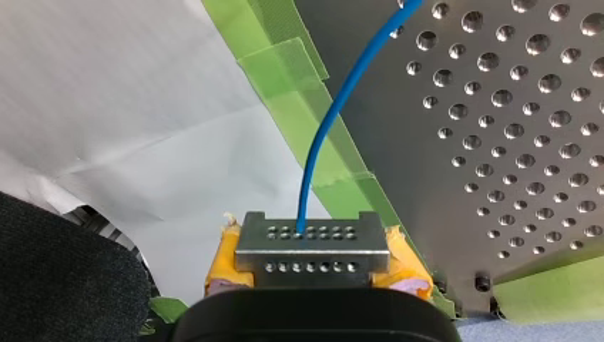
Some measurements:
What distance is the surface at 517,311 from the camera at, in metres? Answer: 0.283 m
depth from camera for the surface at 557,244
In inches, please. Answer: 9.9 in
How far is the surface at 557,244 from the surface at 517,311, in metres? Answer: 0.058 m
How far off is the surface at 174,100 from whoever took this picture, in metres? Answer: 0.265 m
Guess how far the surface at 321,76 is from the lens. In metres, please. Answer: 0.218 m
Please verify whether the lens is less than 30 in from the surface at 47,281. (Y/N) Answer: Y
